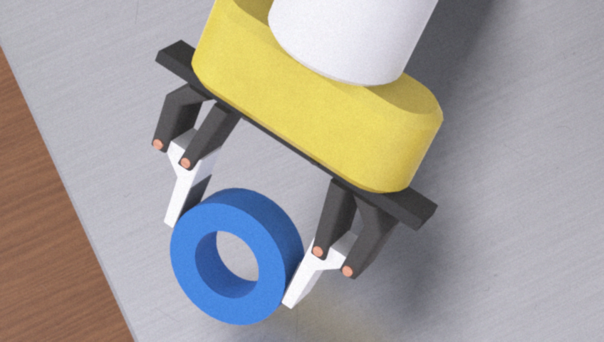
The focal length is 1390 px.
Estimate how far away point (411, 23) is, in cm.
52.4
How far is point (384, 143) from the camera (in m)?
0.538
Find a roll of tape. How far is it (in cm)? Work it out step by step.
Pixel: (209, 268)
Edge pixels: (194, 205), (280, 305)
Apparent span = √((280 - 194)² + (305 - 205)²) = 132 px
Actual span ≈ 5.7 cm
Distance = focal length · actual span / apparent span = 1390 · 5.7 / 132 = 60.0 cm
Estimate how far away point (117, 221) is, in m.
0.775
